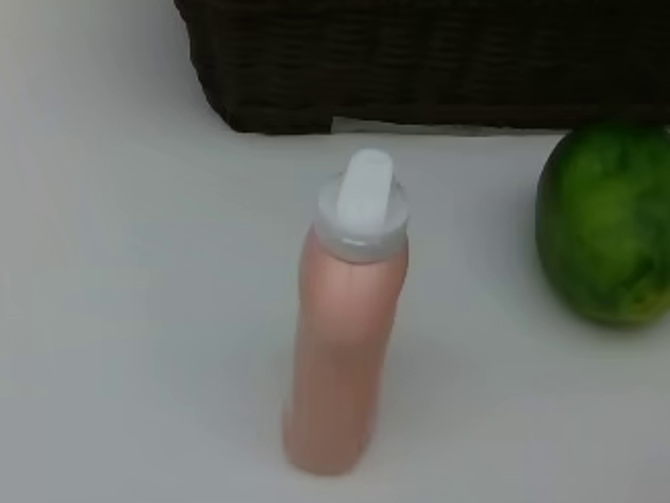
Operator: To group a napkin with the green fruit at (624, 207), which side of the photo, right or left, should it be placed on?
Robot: right
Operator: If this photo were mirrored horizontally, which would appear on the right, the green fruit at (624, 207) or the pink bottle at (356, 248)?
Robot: the pink bottle
